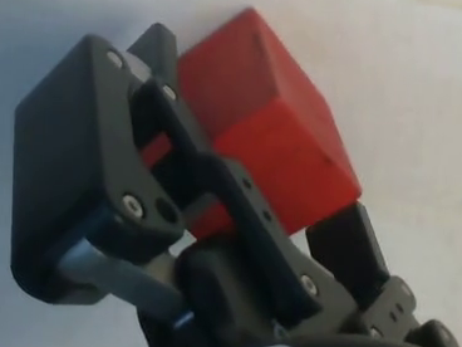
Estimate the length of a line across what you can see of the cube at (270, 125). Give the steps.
True size ≈ 6.8 cm
Edges: (206, 39), (336, 212)
Size in pixels = √((336 - 206)² + (212 - 39)²) = 216 px
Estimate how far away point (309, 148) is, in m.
0.210
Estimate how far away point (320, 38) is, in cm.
24.9
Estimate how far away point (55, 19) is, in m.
0.243
